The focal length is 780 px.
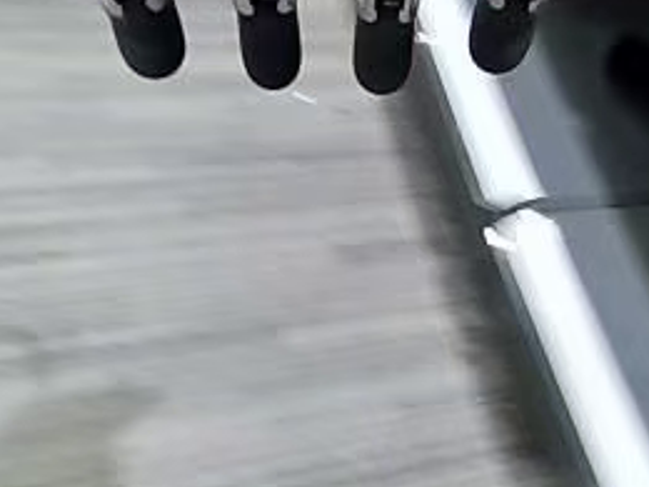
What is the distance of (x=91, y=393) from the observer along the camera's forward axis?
62.6 centimetres

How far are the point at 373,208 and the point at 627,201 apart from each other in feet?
0.796

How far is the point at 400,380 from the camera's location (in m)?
0.690

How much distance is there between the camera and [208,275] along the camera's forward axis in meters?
0.696

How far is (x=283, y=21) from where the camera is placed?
0.621ft

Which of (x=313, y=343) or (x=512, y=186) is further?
(x=313, y=343)

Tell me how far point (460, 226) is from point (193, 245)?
267 millimetres

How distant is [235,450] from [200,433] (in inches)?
1.23

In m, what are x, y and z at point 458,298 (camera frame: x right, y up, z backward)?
(0.129, -0.053, -0.743)

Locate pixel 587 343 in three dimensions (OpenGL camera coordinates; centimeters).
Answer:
(19.6, -7.4, -56.9)

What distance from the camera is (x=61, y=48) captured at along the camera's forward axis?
2.538 feet

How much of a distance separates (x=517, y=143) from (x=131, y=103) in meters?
0.370

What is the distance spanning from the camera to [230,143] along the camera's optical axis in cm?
76.8

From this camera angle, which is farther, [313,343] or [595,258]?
[313,343]

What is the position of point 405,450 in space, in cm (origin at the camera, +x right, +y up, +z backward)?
(7.0, -17.7, -66.0)

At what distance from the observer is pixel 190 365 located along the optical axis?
2.145ft

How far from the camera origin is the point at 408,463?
0.656 meters

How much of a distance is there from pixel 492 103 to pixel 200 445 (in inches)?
14.61

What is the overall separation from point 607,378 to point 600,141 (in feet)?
0.723

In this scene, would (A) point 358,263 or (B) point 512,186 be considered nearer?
(B) point 512,186

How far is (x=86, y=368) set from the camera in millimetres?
634
